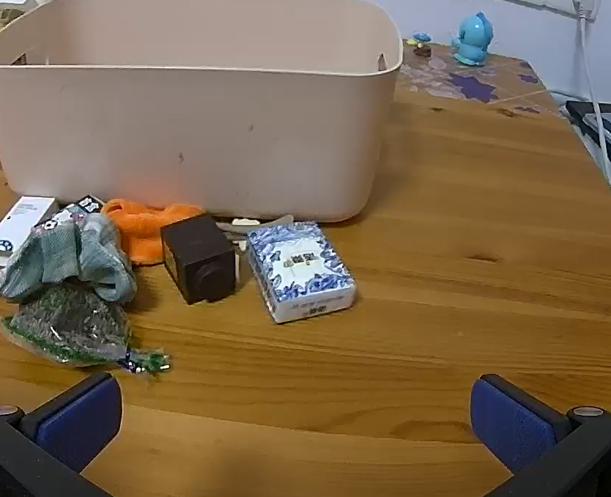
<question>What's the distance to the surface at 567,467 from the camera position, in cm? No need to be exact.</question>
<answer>7</answer>
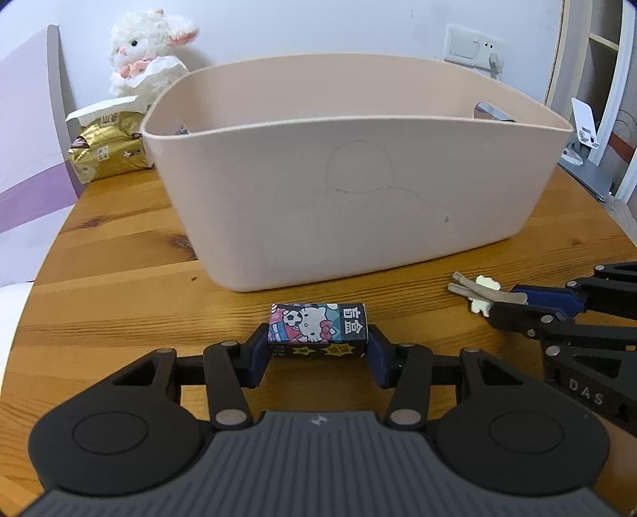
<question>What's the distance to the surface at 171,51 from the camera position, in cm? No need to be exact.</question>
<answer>34</answer>
